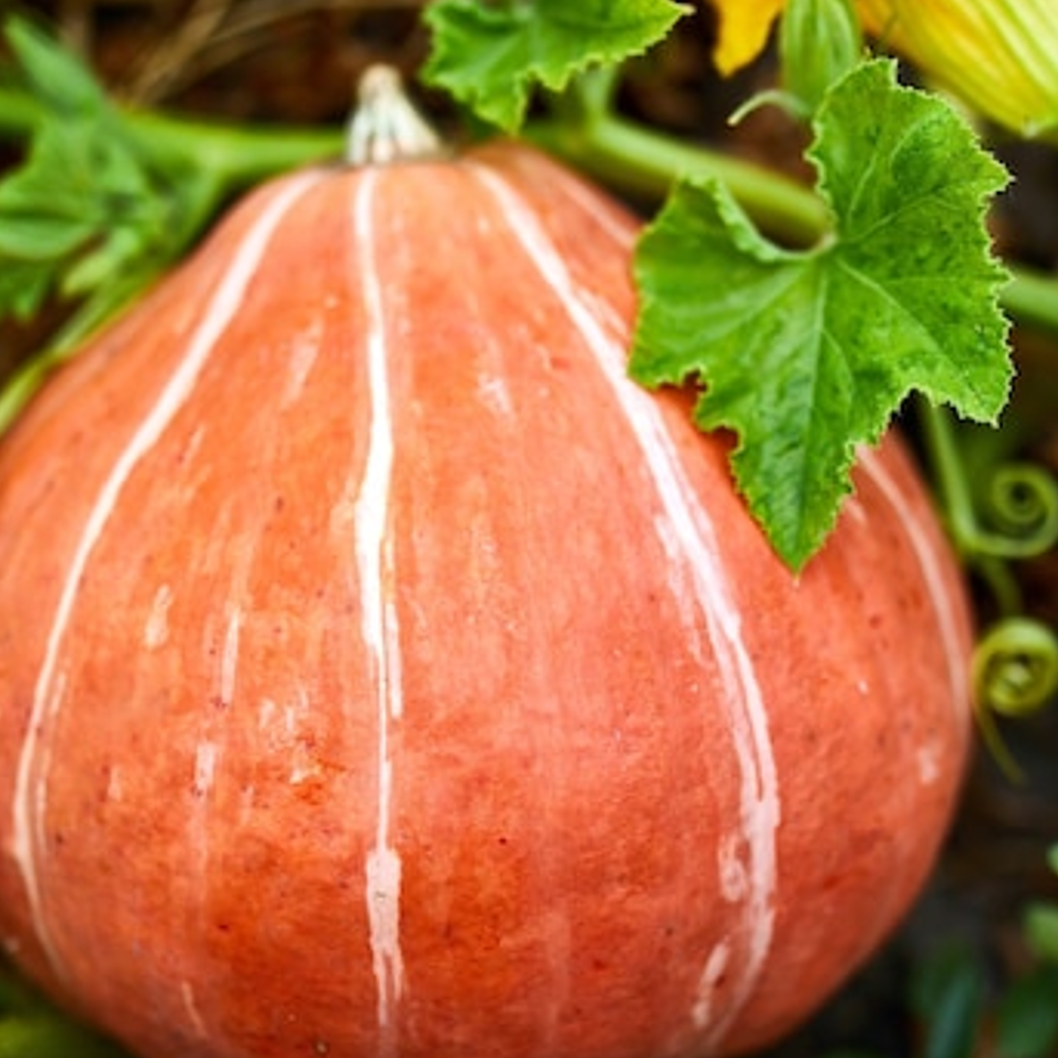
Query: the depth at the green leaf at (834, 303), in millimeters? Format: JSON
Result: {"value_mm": 696}
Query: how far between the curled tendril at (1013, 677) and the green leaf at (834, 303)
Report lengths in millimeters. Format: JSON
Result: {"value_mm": 143}
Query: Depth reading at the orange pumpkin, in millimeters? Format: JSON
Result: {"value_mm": 683}
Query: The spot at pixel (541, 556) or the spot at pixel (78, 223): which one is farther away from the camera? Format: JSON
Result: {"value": "spot at pixel (78, 223)"}
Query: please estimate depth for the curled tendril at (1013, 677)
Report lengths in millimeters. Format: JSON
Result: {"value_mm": 796}
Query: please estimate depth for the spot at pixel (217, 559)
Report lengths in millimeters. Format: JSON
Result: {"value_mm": 696}
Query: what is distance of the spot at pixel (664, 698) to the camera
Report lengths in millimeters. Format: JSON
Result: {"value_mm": 694}
